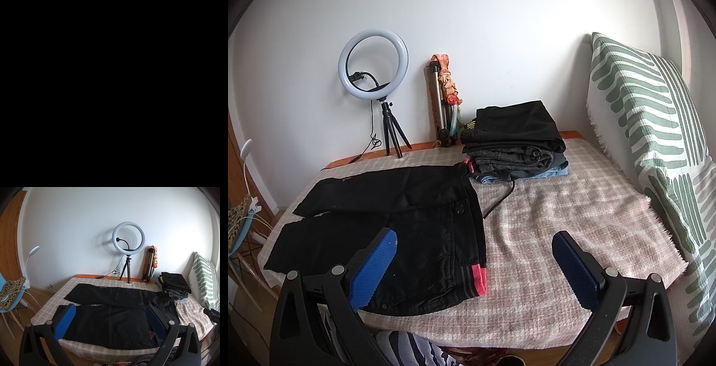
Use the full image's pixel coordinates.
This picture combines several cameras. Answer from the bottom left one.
Which lies at a shorter distance from the camera: the surface at x=179, y=277 or the surface at x=87, y=235?
1: the surface at x=87, y=235
2: the surface at x=179, y=277
2: the surface at x=179, y=277

Does the surface at x=99, y=224 or the surface at x=46, y=282 sit farther from the camera?
1: the surface at x=99, y=224
2: the surface at x=46, y=282
2: the surface at x=46, y=282

What's the camera's distance to the surface at x=101, y=283?
1: 26.4 inches
2: 7.3 inches
3: 50.2 inches
4: 13.9 inches
1: 26.4 inches

Please tell me the depth of the surface at x=81, y=248 as seen from the camera.
1: 13.9 inches
2: 57.5 inches
3: 28.3 inches
4: 6.8 inches
3: 28.3 inches

